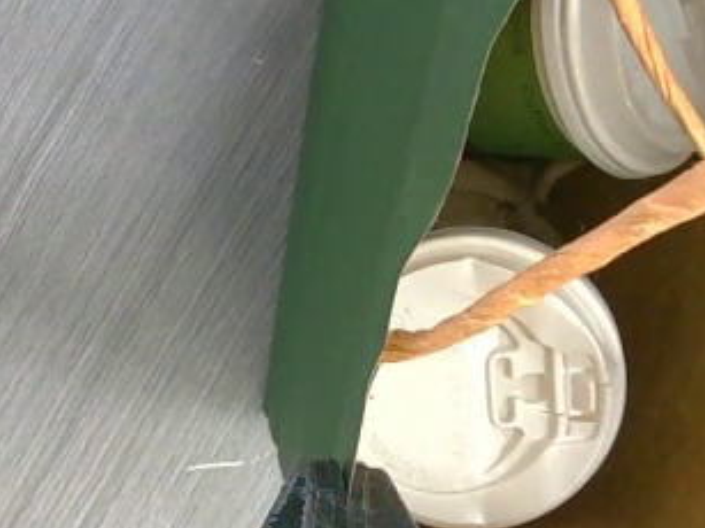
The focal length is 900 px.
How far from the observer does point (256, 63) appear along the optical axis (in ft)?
1.229

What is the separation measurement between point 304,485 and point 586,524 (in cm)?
16.5

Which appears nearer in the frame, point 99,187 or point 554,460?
point 554,460

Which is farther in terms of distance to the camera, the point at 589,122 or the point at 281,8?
the point at 281,8

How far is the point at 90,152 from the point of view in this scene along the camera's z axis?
1.186 feet

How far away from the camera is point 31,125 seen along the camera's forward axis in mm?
355

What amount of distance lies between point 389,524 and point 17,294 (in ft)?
0.938

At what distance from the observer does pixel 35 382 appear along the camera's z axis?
0.363 metres

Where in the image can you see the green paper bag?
(407,88)

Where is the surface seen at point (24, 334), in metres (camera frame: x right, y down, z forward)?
(-0.131, 0.028, 0.360)

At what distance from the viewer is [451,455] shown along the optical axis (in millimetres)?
249

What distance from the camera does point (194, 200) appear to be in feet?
1.223

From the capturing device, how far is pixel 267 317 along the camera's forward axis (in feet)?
1.260

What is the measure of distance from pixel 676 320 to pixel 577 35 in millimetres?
91

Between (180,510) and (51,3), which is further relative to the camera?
(180,510)

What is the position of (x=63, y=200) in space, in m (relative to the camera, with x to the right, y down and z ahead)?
(-0.114, -0.024, 0.360)

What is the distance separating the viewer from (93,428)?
14.55 inches

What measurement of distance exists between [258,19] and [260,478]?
19.2 centimetres
